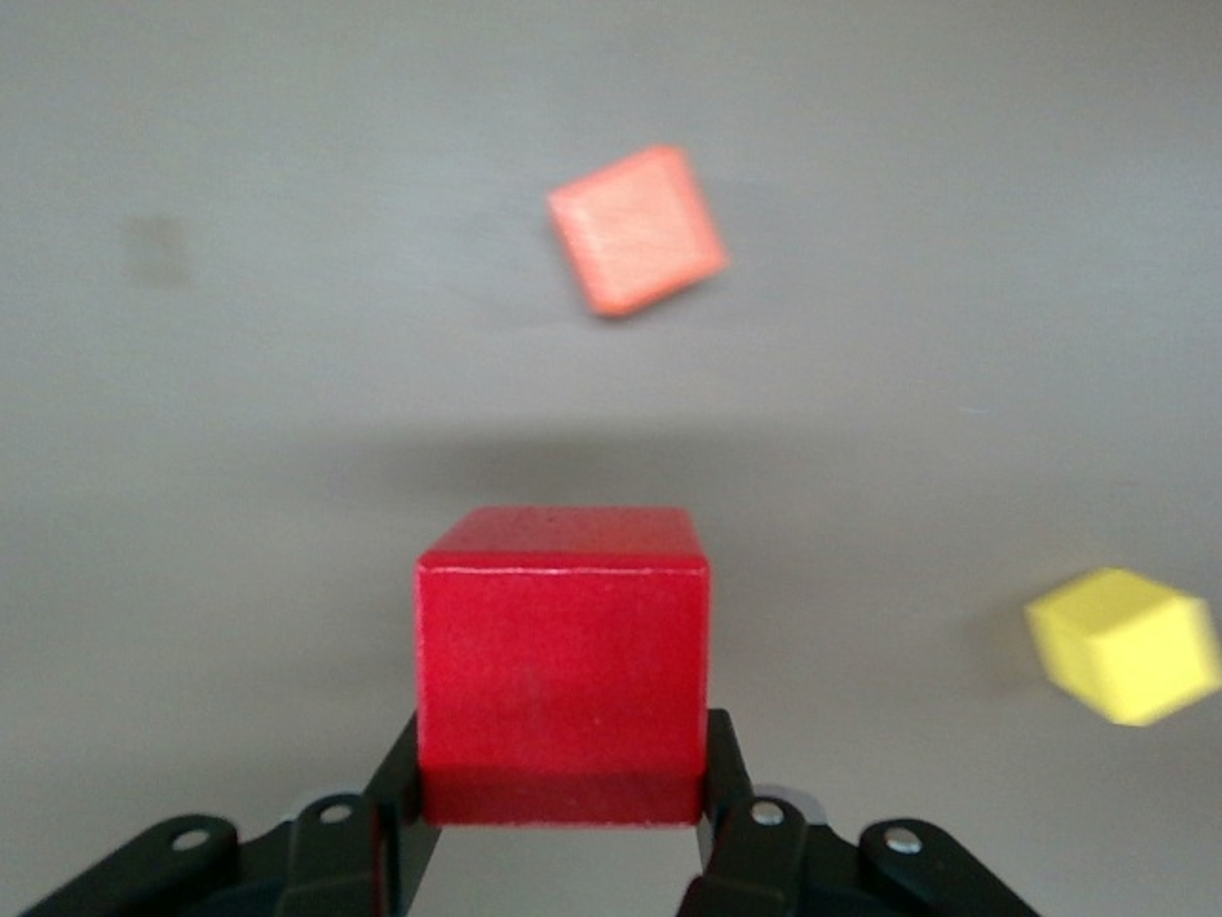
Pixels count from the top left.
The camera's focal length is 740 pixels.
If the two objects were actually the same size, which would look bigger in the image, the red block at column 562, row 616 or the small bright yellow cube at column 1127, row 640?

The red block

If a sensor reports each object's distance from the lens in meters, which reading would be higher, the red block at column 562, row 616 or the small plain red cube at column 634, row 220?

The small plain red cube

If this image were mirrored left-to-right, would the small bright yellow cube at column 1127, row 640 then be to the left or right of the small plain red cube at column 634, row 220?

Left

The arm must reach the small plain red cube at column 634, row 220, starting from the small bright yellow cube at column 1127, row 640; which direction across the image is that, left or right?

Left

